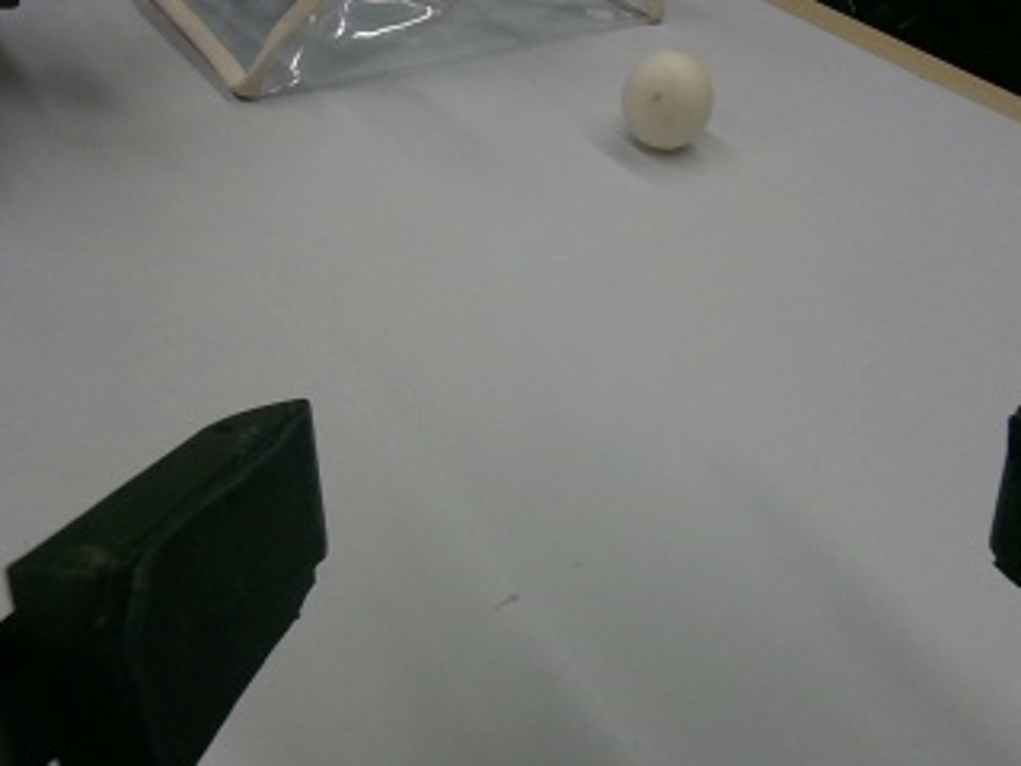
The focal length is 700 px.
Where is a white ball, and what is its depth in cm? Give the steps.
Pixel: (668, 87)
Edge pixels: (668, 52), (668, 148)
Size in the image = 148 − 52 = 96 px
Actual size ≈ 3.8 cm
Distance = focal length × actual size / size in the image = 700 × 3.8 / 96 = 27.7 cm
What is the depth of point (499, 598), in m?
0.161
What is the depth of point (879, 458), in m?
0.203
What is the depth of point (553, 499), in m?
0.181
